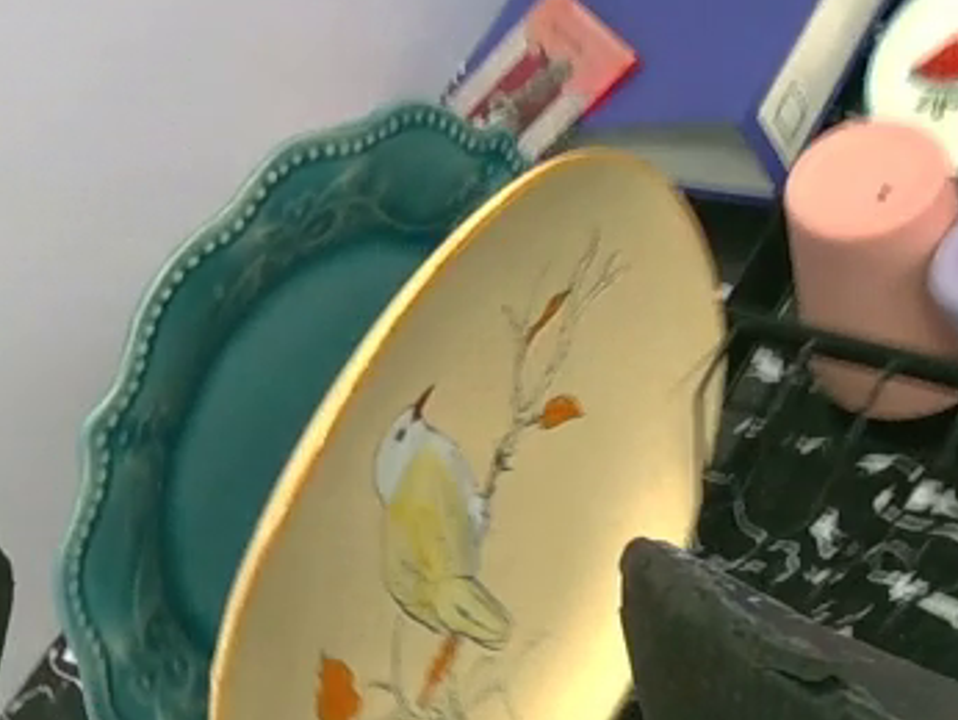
(1) Would a small move of the gripper to the camera's left take it farther from the pink cup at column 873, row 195?
Solution: Yes.
(2) Gripper shoves the pink cup sideways, camera view: which way does it go, left or right?
Solution: Right.
